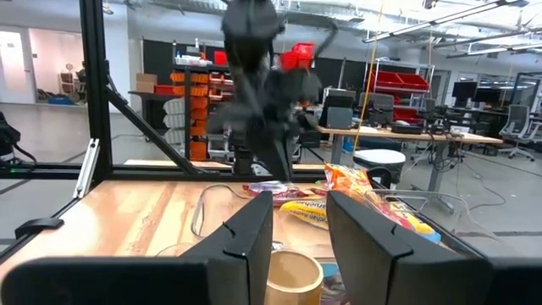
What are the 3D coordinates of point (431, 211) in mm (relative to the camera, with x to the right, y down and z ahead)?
(1506, 557, 2577)

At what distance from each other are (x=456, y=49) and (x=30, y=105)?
25.467 feet

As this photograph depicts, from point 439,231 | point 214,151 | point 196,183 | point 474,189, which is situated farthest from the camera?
point 474,189

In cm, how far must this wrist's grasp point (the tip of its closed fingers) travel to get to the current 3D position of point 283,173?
24.7

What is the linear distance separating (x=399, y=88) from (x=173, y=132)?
361.1 centimetres

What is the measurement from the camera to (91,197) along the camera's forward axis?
0.583 meters

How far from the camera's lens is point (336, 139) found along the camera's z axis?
2530 millimetres

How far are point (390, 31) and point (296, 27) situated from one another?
1727 millimetres

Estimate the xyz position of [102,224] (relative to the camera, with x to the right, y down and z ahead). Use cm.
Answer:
(-30.3, 12.8, 48.7)

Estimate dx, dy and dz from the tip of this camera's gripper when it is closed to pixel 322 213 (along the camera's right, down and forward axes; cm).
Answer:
(8.6, 9.8, 42.0)

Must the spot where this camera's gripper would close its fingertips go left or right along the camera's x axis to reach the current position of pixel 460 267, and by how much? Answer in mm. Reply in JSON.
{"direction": "right", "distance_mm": 17}

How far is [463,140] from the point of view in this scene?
246.0 centimetres

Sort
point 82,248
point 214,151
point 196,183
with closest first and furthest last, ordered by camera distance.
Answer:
point 82,248 → point 196,183 → point 214,151

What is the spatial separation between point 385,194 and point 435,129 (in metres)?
2.257

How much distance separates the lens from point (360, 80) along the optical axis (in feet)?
15.117

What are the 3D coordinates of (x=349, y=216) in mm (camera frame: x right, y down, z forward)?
(23, 19, 81)

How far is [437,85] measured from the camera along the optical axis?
5122 mm

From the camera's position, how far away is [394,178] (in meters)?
2.192

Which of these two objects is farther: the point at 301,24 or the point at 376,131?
the point at 301,24

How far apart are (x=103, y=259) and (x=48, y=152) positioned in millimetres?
3775

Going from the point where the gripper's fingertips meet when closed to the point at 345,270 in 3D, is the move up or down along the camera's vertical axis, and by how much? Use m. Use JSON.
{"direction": "down", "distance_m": 0.018}

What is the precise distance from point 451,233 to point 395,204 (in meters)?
0.112

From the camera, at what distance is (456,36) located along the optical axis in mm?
4955

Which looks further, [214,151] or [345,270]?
[214,151]

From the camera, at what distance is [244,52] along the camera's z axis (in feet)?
1.151

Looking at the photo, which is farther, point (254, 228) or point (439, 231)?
point (439, 231)

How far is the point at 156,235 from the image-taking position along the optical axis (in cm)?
46.8
